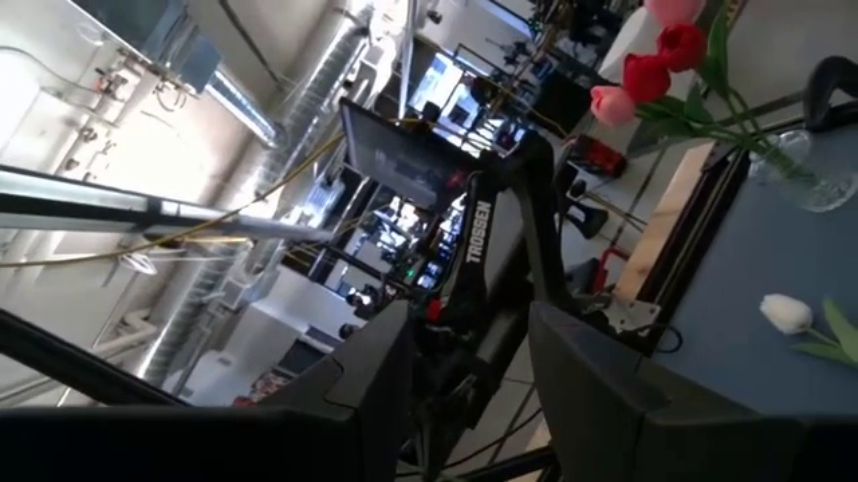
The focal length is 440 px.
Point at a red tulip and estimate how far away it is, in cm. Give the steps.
Position in the image: (645, 71)
Edges: (646, 55), (646, 102)
Span in pixels = 102 − 55 = 47 px
Physical span ≈ 3.9 cm
Depth = focal length × physical span ÷ span in pixels = 440 × 3.9 ÷ 47 = 36.5 cm
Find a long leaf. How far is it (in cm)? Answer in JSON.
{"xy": [821, 350], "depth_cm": 40.5}
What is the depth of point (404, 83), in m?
5.263
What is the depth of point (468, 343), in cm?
58.4
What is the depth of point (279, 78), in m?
4.416
